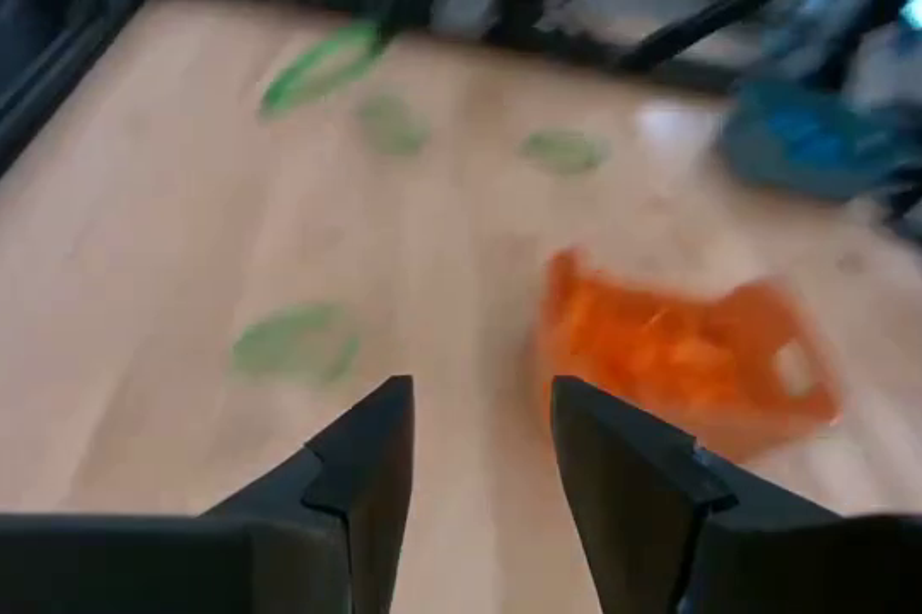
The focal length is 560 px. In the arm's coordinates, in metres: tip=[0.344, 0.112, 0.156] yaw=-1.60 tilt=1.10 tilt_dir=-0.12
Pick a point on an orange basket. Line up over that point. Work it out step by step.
Orange basket: at (716, 364)
Spot straight below the gripper: below the image
Error right in the image ≈ 0.178 m
Error up in the image ≈ 0.135 m
Image right, in the arm's axes = (cos(yaw), sin(yaw)) = (cos(-1.60), sin(-1.60)) = (-0.029, -1.000)
Image up, in the arm's axes = (-sin(yaw), cos(yaw)) = (1.000, -0.029)
Move = error right × image right + error up × image up = 0.178 × (-0.029, -1.000) + 0.135 × (1.000, -0.029) = (0.130, -0.182) m
Goal = tip + move = (0.344, 0.112) + (0.130, -0.182) = (0.474, -0.070) m
Length of the move = √(0.130² + (-0.182)²) = 0.224 m
Lined up already (within 0.02 m)? 0.224 ≥ 0.02, so no
